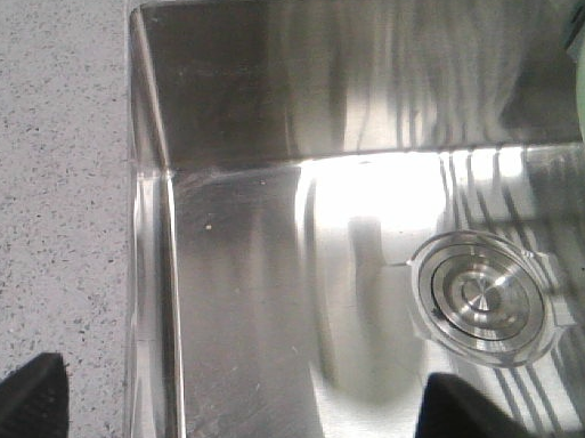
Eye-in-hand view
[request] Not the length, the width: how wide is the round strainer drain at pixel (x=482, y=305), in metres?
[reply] I'd estimate 0.115 metres.
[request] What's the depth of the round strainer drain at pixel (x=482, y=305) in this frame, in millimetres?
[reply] Estimated at 502 millimetres.
